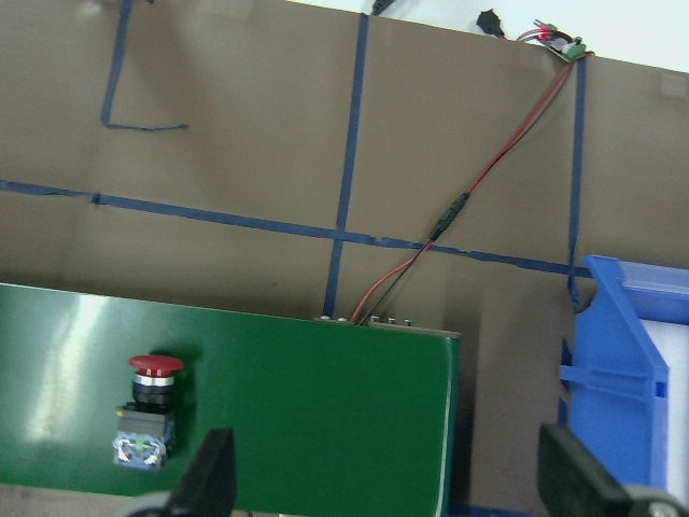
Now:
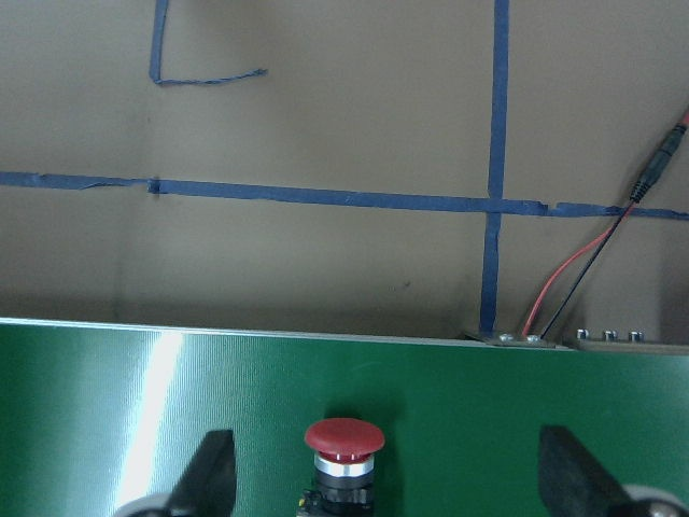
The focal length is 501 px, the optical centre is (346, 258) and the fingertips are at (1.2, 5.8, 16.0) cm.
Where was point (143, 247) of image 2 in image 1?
[82, 240]
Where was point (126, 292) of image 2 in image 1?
[65, 271]
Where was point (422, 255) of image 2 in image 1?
[286, 265]
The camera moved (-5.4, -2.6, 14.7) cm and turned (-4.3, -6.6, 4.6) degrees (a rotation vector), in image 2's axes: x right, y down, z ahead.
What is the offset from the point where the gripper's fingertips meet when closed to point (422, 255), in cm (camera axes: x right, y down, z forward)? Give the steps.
In image 1: (286, 265)
Lens distortion: small
Without the rotation = (286, 265) rotated by (4.3, 6.6, -4.6) degrees = (343, 230)
Disparity in x = 343 - 422 = -79 px
Pixels from centre = 343 - 346 = -3 px
Depth = (focal length * move right - pixels from centre * move ahead) / disparity = (501 * (-5.4) - (-3) * 14.7) / (-79) = (-2705.4 - (-44.1)) / (-79) = -2661.3 / (-79) = 33.7 cm
Right of the camera = (x - centre x) * depth / focal length = (422 - 346) * 33.7 / 501 = 5.1 cm
Down from the camera = (y - centre y) * depth / focal length = (255 - 258) * 33.7 / 501 = -0.2 cm
Offset = (right, down, depth) - fingertips = (5.1, -0.2, 33.7) - (1.2, 5.8, 16.0) = (3.9, -6.0, 17.7) cm
Between the fingers? no
